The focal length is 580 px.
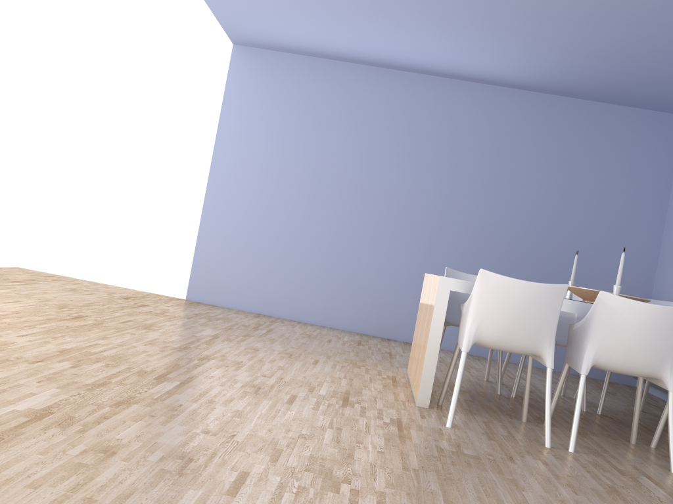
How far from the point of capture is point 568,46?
15.2 ft

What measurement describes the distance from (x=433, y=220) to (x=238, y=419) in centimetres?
389

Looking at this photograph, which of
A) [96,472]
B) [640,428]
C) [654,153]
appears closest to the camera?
[96,472]

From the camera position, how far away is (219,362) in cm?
334

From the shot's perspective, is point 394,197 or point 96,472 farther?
point 394,197

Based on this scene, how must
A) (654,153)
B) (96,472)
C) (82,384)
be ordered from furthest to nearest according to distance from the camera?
(654,153)
(82,384)
(96,472)

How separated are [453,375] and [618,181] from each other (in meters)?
2.83

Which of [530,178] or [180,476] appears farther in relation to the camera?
[530,178]

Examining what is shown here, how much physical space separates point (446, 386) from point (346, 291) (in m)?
2.71

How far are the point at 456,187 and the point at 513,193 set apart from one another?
567 mm

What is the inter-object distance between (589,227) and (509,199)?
2.72ft

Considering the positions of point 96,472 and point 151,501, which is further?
point 96,472

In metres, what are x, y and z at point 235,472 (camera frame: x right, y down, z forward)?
(-0.32, 0.69, 1.82)

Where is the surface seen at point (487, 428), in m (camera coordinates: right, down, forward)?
(0.77, 0.90, 2.95)

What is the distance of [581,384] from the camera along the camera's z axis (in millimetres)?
2883

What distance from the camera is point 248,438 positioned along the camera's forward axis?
215 centimetres

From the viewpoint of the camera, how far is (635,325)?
2816 mm

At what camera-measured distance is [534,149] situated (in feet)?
19.0

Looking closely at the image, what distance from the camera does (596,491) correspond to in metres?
2.27

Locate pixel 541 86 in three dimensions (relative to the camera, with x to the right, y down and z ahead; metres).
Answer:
(1.99, -1.60, 5.64)

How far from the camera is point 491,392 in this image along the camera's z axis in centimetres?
396

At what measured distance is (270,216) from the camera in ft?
19.6

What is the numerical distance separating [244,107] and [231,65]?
1.51ft
